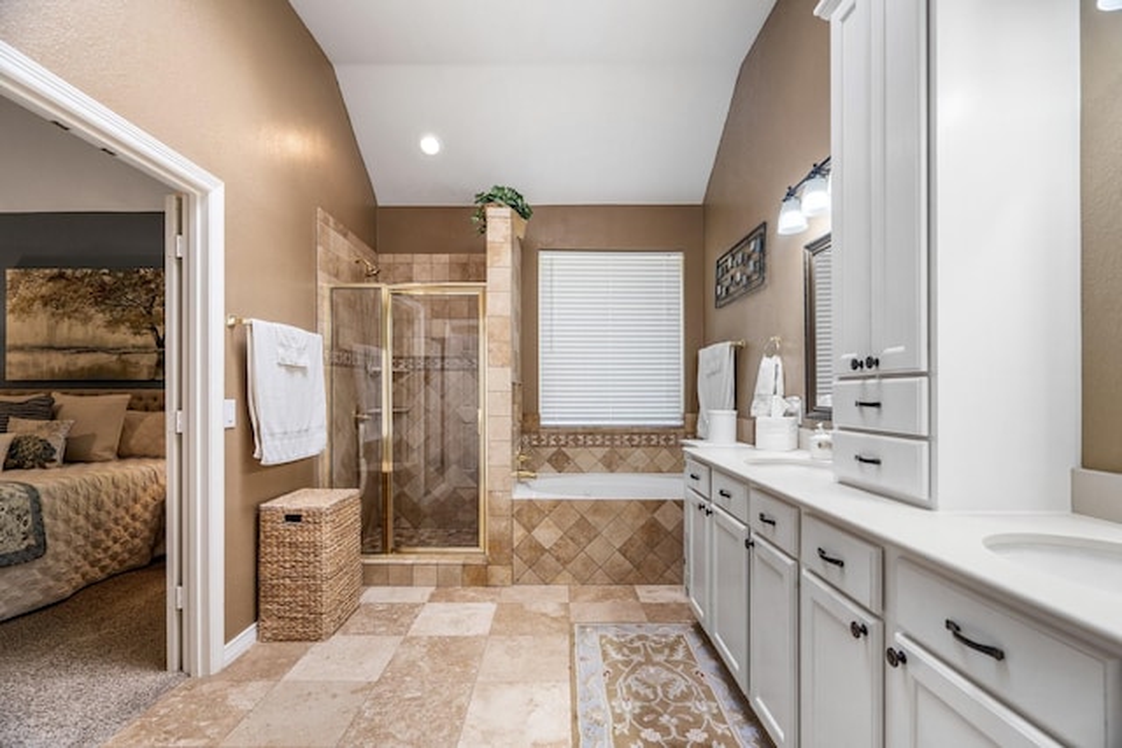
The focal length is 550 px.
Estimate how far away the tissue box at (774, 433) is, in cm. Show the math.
Endpoints: (754, 433), (798, 433)
True size ≈ 20.7 cm
Apparent size = 798 - 754 = 44 px
Distance = focal length * true size / apparent size = 550 * 20.7 / 44 = 258.8 cm
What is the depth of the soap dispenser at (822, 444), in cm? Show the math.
Endpoints: (821, 422), (821, 461)
True size ≈ 16.5 cm
Apparent size = 461 - 422 = 39 px
Distance = focal length * true size / apparent size = 550 * 16.5 / 39 = 232.7 cm
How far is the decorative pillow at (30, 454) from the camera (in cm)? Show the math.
Endpoints: (5, 454), (59, 453)
True size ≈ 32.9 cm
Apparent size = sqrt((59 - 5)^2 + (454 - 453)^2) = 54 px
Distance = focal length * true size / apparent size = 550 * 32.9 / 54 = 335.1 cm
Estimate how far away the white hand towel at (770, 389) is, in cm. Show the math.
Endpoints: (767, 355), (768, 417)
True size ≈ 30.9 cm
Apparent size = sqrt((768 - 767)^2 + (417 - 355)^2) = 62 px
Distance = focal length * true size / apparent size = 550 * 30.9 / 62 = 274.1 cm
